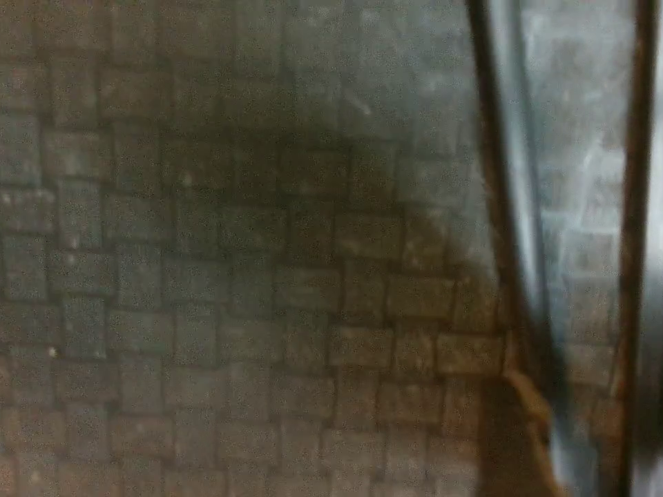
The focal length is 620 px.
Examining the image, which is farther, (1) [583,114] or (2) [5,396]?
(2) [5,396]

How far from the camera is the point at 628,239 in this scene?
11.2 centimetres

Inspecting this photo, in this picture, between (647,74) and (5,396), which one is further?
(5,396)

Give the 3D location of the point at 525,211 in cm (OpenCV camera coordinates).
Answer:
(3.5, -0.7, 11.2)

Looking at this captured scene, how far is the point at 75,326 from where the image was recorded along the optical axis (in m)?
0.125

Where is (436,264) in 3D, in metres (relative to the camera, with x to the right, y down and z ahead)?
(0.020, 0.003, 0.116)

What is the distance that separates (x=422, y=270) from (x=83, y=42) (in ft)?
0.236

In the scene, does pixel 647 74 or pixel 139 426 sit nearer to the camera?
pixel 647 74

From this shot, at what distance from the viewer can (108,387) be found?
12.8cm

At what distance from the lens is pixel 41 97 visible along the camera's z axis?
0.117 metres

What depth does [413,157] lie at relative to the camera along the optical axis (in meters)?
0.113

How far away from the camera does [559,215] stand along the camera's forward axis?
0.112 metres

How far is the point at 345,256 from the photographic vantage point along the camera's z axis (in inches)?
4.64

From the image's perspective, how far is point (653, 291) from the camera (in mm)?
113

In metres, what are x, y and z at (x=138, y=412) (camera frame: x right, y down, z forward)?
(-0.038, 0.033, 0.128)

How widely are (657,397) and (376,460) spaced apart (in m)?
0.057

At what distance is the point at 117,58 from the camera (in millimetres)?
114

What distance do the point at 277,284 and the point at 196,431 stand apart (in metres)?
0.035

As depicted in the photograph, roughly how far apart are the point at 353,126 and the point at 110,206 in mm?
47

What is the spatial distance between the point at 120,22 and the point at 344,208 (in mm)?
50

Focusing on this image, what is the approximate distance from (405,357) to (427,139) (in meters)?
0.042
